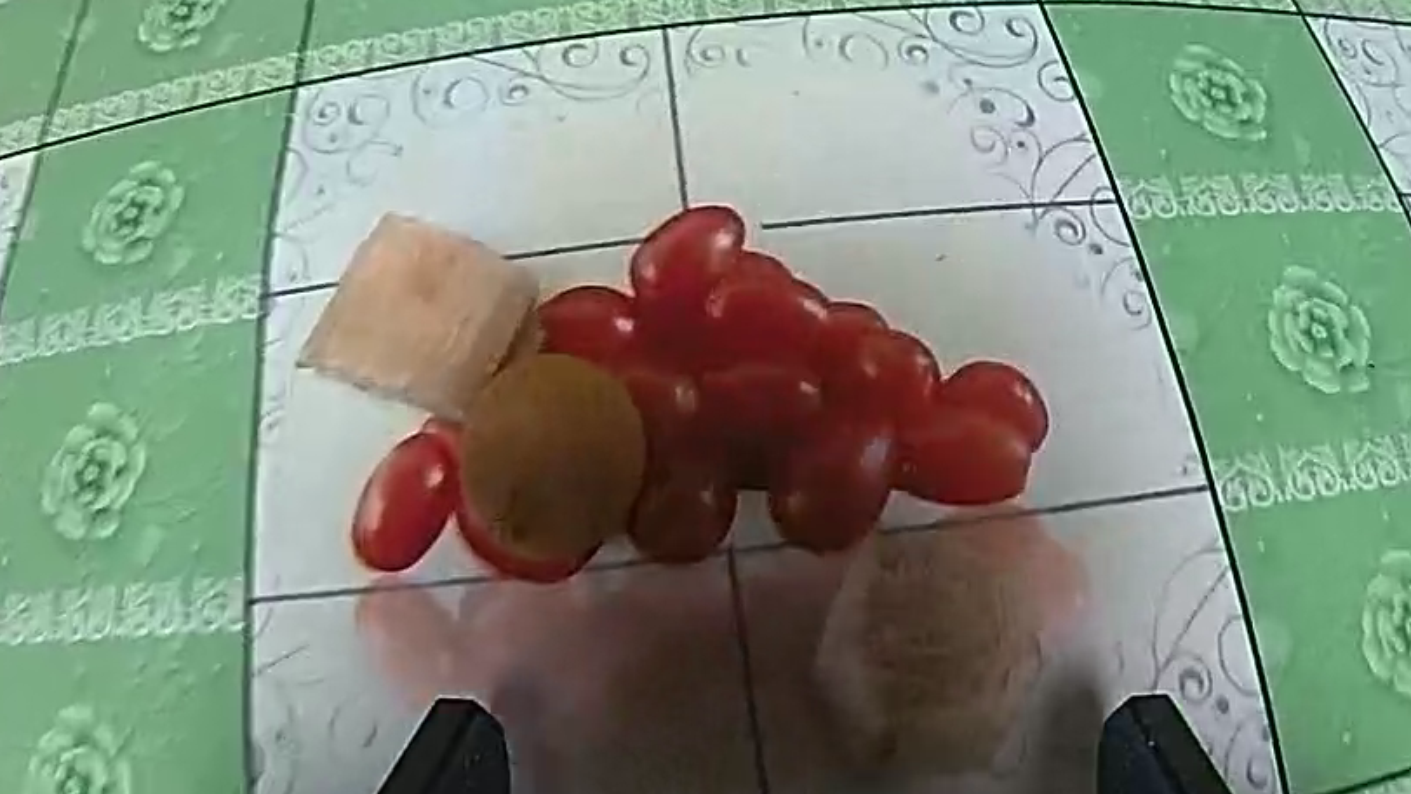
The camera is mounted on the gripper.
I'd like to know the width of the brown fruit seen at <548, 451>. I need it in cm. About 2.2 cm
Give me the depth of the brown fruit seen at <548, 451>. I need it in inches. About 4.8 in
